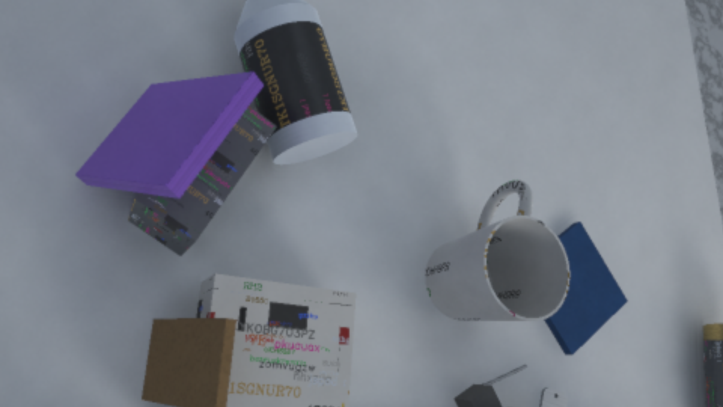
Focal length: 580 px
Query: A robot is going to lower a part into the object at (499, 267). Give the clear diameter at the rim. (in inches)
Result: about 2.8in
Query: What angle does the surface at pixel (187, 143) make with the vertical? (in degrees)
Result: about 30 degrees
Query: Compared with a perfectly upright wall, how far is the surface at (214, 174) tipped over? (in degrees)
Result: about 90 degrees
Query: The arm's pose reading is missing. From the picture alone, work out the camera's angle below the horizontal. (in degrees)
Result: about 61 degrees
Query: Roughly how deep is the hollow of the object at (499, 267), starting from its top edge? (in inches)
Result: about 3.1in
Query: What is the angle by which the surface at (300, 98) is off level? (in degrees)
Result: about 25 degrees
